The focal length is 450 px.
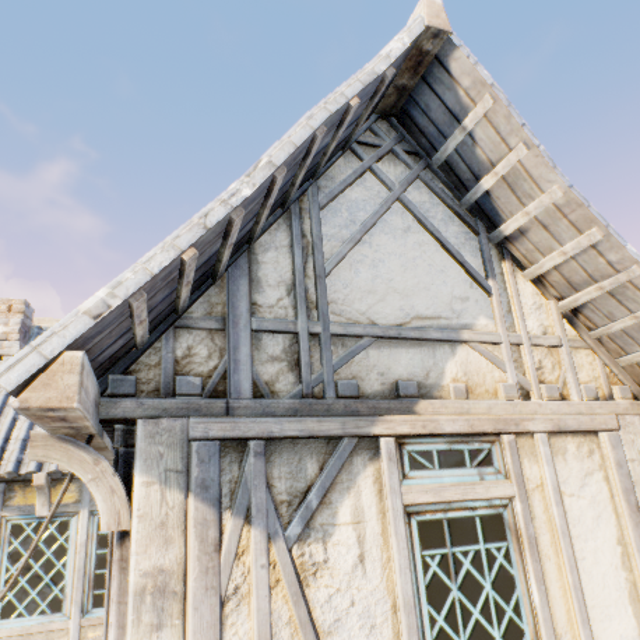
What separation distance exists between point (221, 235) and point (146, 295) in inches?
25.7

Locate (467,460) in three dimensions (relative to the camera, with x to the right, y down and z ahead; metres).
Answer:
(1.03, 1.00, 3.18)

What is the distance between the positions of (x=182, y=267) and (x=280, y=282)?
1096mm

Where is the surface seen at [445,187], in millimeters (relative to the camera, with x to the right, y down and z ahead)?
(1125, -1194, 4253)

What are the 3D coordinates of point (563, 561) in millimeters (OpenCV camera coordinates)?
(1688, 1683, 3132)

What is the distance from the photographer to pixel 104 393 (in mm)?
2565

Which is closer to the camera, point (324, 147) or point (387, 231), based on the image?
point (324, 147)

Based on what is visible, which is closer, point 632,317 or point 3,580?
point 632,317

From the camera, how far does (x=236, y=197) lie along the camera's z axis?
239cm

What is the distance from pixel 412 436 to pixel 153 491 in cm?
173

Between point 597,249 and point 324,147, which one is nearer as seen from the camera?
point 324,147

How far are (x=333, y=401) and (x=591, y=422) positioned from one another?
2.16 m

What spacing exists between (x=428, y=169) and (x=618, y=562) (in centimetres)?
349

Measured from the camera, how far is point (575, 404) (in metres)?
3.81

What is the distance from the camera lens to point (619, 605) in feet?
10.5

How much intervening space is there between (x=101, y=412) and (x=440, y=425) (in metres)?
2.22

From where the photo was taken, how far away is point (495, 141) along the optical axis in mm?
3765

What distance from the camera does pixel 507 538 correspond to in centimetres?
307

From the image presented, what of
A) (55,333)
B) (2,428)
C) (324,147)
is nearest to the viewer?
(55,333)

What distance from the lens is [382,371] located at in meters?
3.32

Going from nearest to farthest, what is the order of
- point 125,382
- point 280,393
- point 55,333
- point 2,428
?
point 55,333, point 125,382, point 280,393, point 2,428

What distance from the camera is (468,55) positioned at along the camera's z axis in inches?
142

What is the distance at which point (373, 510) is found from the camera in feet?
9.19
